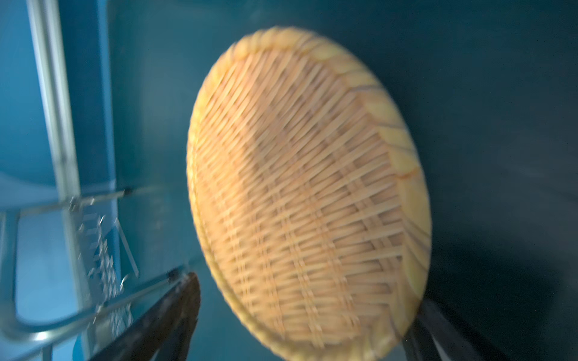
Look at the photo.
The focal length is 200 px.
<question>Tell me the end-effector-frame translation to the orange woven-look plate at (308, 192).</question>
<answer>right by 0.9 cm, then up by 3.1 cm, then forward by 2.8 cm</answer>
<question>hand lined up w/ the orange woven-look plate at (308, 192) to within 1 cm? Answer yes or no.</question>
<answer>no</answer>
